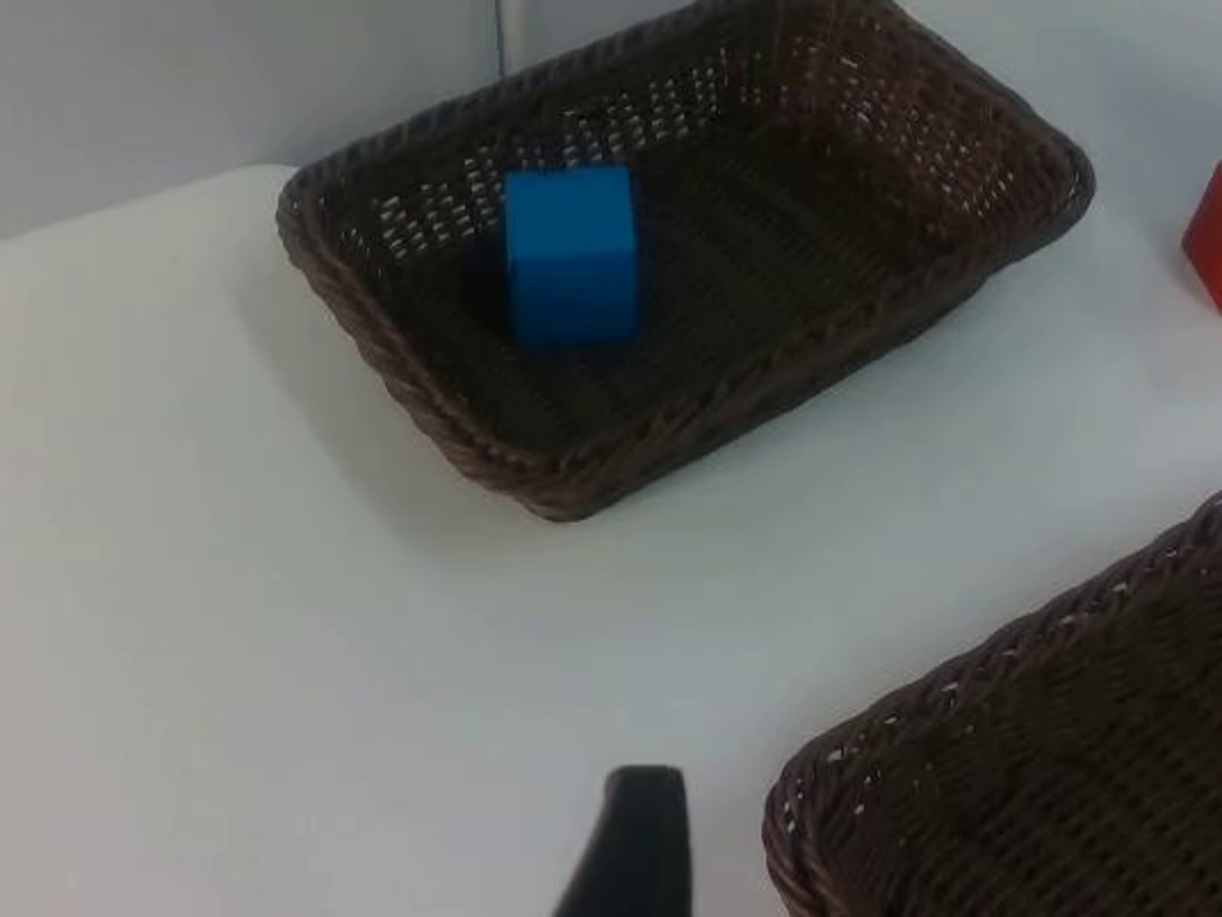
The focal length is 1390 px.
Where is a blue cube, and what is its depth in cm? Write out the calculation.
Position in the image: (571, 217)
Edge pixels: (567, 171), (577, 342)
Apparent size = √((577 - 567)² + (342 - 171)²) = 171 px
Real size ≈ 6.8 cm
Depth = focal length · real size / apparent size = 1390 · 6.8 / 171 = 55.3 cm
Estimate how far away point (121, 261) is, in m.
0.630
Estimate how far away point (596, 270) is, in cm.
53.9
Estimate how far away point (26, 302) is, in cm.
61.5
